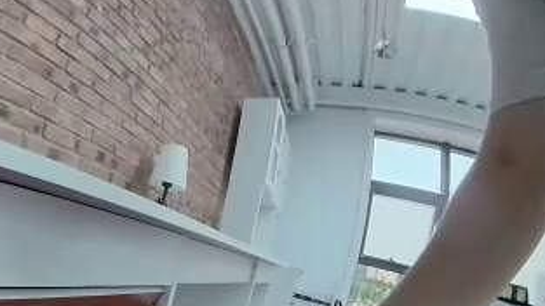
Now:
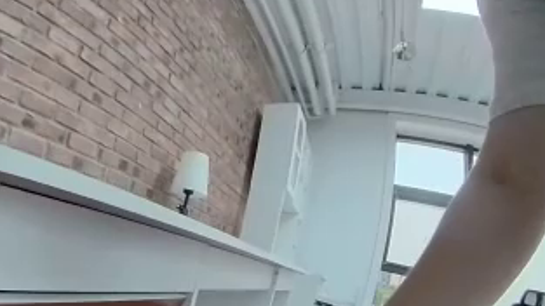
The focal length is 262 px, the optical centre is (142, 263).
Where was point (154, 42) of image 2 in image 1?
[134, 32]
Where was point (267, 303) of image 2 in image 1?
[246, 296]
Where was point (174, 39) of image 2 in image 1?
[155, 30]
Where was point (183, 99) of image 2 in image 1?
[162, 91]
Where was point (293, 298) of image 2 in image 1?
[272, 291]
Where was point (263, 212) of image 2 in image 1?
[242, 206]
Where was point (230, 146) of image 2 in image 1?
[210, 140]
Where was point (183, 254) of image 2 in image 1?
[160, 246]
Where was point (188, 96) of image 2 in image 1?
[168, 88]
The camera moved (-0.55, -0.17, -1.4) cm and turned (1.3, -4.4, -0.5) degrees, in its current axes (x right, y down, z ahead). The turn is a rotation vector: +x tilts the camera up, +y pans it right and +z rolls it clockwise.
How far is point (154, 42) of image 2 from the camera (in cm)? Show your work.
Match in image 1: (134, 32)
Lens distortion: too large to triangulate
Estimated depth ≈ 88.2 cm
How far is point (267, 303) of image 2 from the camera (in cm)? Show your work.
Match in image 1: (246, 296)
Lens distortion: too large to triangulate
Estimated depth ≈ 78.6 cm
